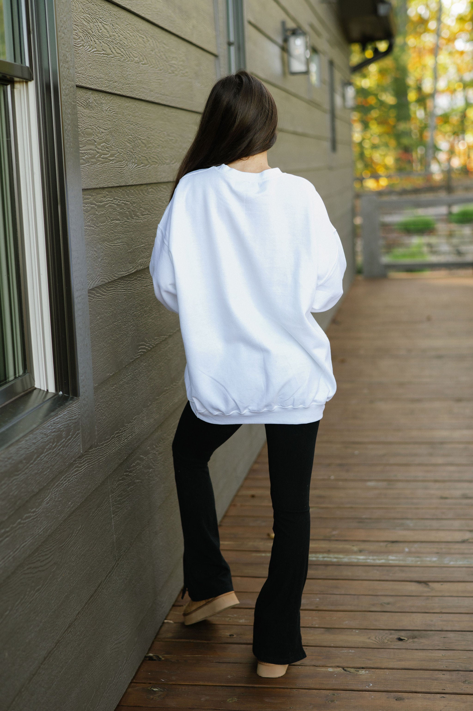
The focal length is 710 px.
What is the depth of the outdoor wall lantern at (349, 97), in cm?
932.0
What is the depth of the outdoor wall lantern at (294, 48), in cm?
442.6
